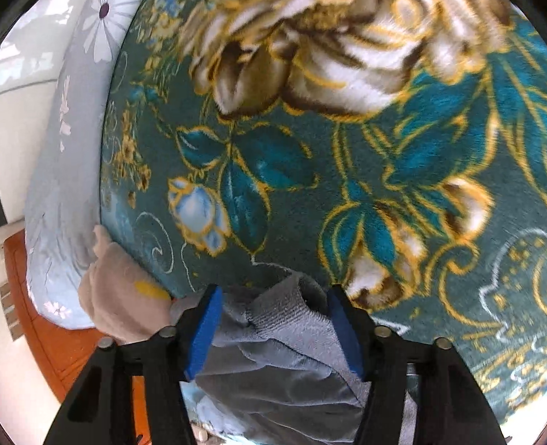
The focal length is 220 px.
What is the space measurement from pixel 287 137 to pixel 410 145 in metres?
0.067

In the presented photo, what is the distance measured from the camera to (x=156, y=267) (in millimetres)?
257

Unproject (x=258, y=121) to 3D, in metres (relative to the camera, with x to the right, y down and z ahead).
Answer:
(-0.009, -0.062, 0.126)

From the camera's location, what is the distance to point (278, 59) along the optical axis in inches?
4.18

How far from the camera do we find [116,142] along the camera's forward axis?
0.243 m

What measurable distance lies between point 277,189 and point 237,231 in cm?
4.6

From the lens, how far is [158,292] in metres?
0.259

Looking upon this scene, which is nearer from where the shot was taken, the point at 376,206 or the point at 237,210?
the point at 376,206

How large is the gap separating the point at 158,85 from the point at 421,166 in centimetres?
22.7

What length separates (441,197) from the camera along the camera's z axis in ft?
0.277

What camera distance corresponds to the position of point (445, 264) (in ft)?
0.293

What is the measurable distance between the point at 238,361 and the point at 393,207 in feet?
0.496

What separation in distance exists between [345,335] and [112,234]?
426 mm

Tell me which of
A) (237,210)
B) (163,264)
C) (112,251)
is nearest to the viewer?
(237,210)

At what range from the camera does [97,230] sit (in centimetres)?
36.3

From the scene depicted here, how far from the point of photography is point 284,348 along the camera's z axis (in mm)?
125

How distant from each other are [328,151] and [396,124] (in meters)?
0.038

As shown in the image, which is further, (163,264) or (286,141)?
(163,264)

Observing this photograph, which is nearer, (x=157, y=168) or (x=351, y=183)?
(x=351, y=183)

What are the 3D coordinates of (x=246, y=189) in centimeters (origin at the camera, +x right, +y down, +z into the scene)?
(-1.8, -2.2, 14.5)

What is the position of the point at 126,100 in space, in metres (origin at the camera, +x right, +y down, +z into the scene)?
(-0.186, -0.158, 0.206)

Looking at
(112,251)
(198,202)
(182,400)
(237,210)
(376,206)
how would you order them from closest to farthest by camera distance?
(182,400), (376,206), (237,210), (198,202), (112,251)

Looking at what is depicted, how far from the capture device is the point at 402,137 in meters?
0.088
